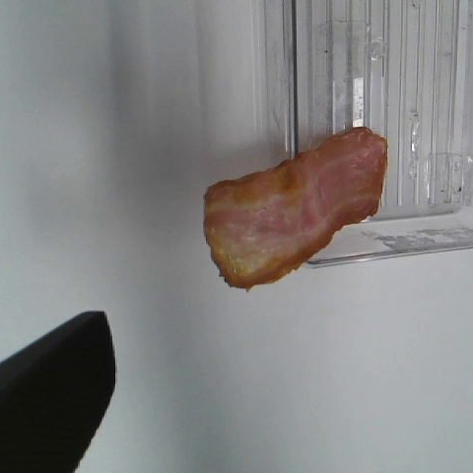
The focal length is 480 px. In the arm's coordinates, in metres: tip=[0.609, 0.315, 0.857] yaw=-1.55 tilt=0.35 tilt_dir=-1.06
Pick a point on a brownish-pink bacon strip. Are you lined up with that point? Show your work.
Brownish-pink bacon strip: pixel (295, 206)
Spot straight below the gripper: (252, 266)
Offset right in the image ≈ 0.020 m
Offset up in the image ≈ 0.020 m
Image right, in the arm's axes = (cos(yaw), sin(yaw)) = (cos(-1.55), sin(-1.55)) = (0.021, -1.000)
Image up, in the arm's axes = (-sin(yaw), cos(yaw)) = (1.000, 0.021)
Move = offset right × image right + offset up × image up = 0.020 × (0.021, -1.000) + 0.020 × (1.000, 0.021) = (0.020, -0.020) m
Goal = tip + move = (0.609, 0.315) + (0.020, -0.020) = (0.629, 0.295) m
Length of the move = √(0.020² + (-0.020)²) = 0.028 m
Lined up (within 0.02 m)? 0.028 ≥ 0.02, so no
